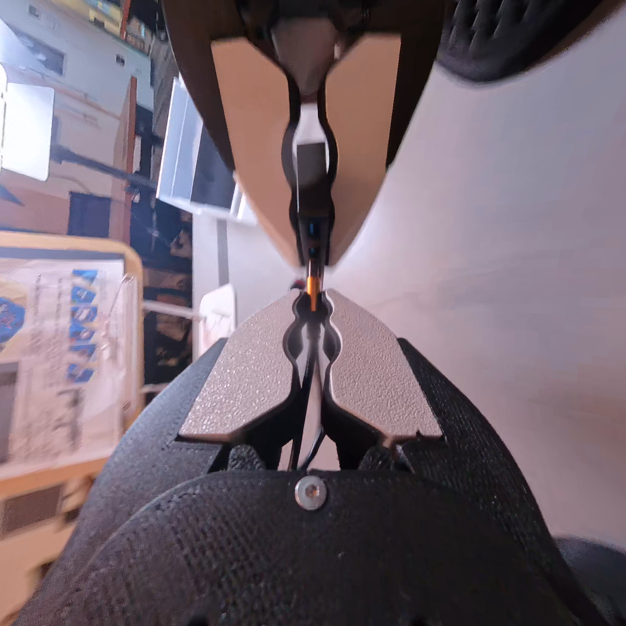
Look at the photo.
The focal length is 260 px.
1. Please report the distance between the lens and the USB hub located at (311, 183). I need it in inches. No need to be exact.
About 4in.
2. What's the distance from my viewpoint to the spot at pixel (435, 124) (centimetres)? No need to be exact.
About 23cm.
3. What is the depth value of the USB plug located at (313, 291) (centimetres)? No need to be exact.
About 13cm.
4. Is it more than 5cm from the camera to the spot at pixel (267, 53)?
Yes.
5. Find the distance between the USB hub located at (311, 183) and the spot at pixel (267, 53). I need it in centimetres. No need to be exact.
About 4cm.
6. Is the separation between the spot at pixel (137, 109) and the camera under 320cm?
Yes.
